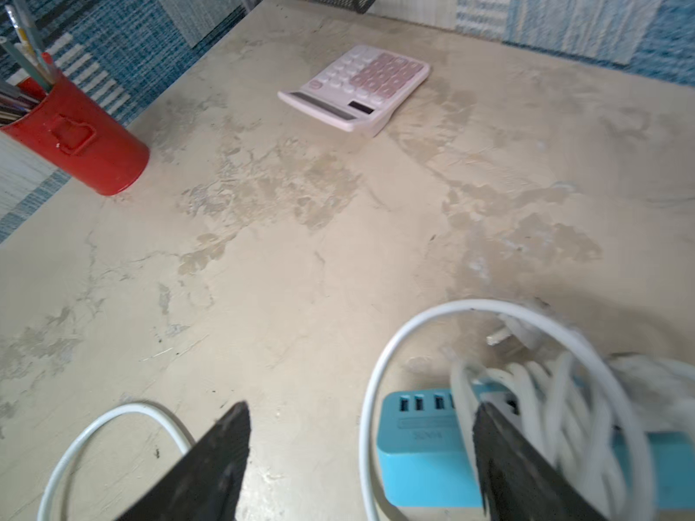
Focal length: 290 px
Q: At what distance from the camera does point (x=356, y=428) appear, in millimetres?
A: approx. 221 mm
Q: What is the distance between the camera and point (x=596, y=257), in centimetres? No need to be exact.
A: approx. 22 cm
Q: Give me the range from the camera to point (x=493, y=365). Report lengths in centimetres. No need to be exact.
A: approx. 21 cm
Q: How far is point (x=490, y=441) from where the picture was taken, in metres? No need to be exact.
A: approx. 0.09 m
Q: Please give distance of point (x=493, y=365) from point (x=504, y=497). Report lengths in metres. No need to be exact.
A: approx. 0.15 m
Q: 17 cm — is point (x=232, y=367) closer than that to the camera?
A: no
